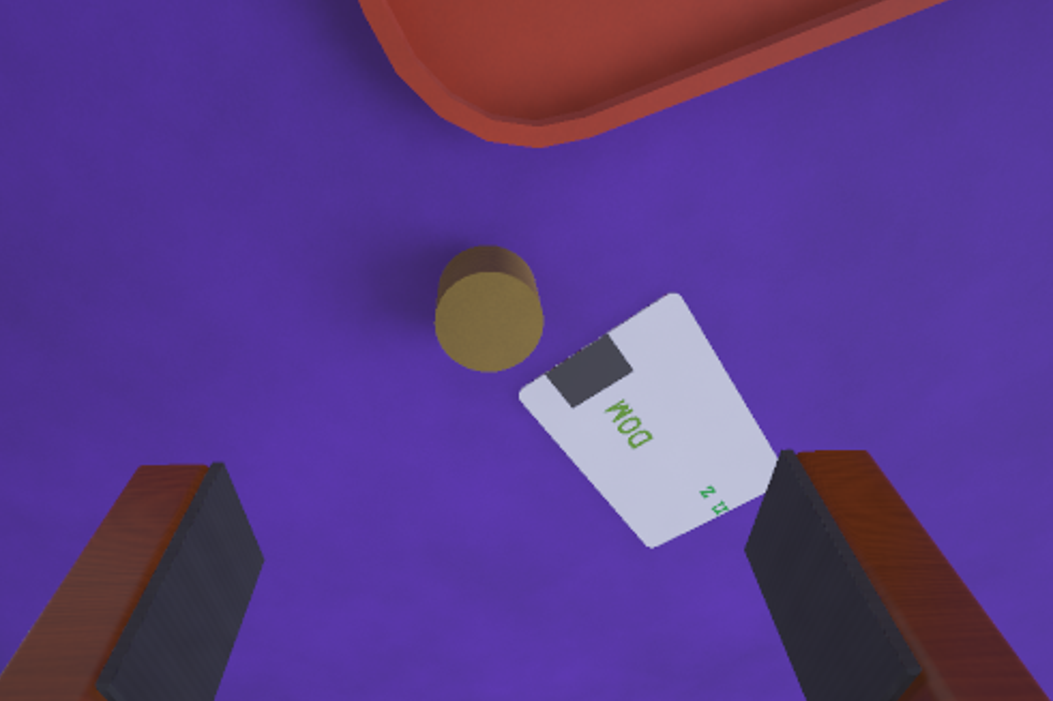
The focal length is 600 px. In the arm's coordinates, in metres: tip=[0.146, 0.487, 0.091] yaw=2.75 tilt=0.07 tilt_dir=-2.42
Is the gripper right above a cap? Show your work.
Cap: pixel (487, 309)
Going straight down, the gripper lands at: (491, 339)
Offset right in the image: about -0.001 m
Offset up in the image: about 0.008 m
Image right, in the arm's axes = (cos(yaw), sin(yaw)) = (cos(2.75), sin(2.75)) = (-0.924, 0.382)
Image up, in the arm's axes = (-sin(yaw), cos(yaw)) = (-0.382, -0.924)
Move = offset right * image right + offset up * image up = -0.001 * (-0.924, 0.382) + 0.008 * (-0.382, -0.924) = (-0.002, -0.008) m
New position = tip + move = (0.146, 0.487) + (-0.002, -0.008) = (0.144, 0.479) m
Distance to move = sqrt((-0.002)^2 + (-0.008)^2) = 0.008 m
Lined up (within 0.02 m)? 0.008 < 0.02, so yes
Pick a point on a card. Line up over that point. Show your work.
Card: pixel (655, 423)
Going straight down, the gripper lands at: (491, 339)
Offset right in the image: about 0.051 m
Offset up in the image: about -0.040 m
Image right, in the arm's axes = (cos(yaw), sin(yaw)) = (cos(2.75), sin(2.75)) = (-0.924, 0.382)
Image up, in the arm's axes = (-sin(yaw), cos(yaw)) = (-0.382, -0.924)
Move = offset right * image right + offset up * image up = 0.051 * (-0.924, 0.382) + (-0.040) * (-0.382, -0.924) = (-0.032, 0.056) m
New position = tip + move = (0.146, 0.487) + (-0.032, 0.056) = (0.114, 0.543) m
Distance to move = sqrt((-0.032)^2 + 0.056^2) = 0.064 m
Already lined up (within 0.02 m)? 0.064 >= 0.02, so no
